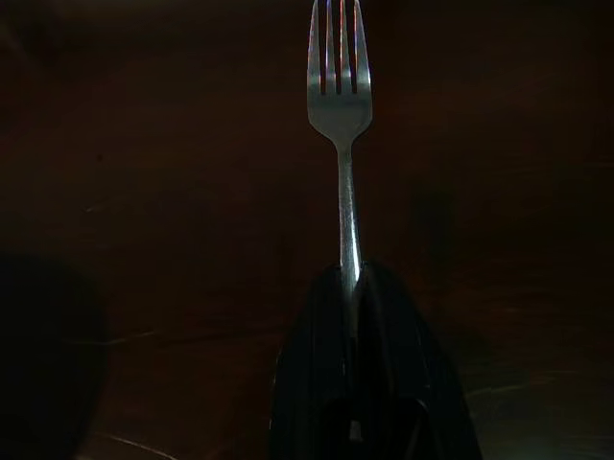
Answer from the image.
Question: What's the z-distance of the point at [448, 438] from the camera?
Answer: Looking through the camera, the point at [448, 438] is about 2.4 in away.

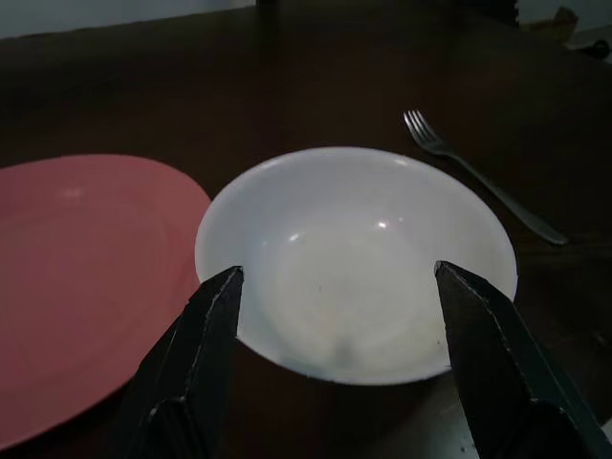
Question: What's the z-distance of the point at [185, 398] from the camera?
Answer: Looking through the camera, the point at [185, 398] is about 2.6 in away.

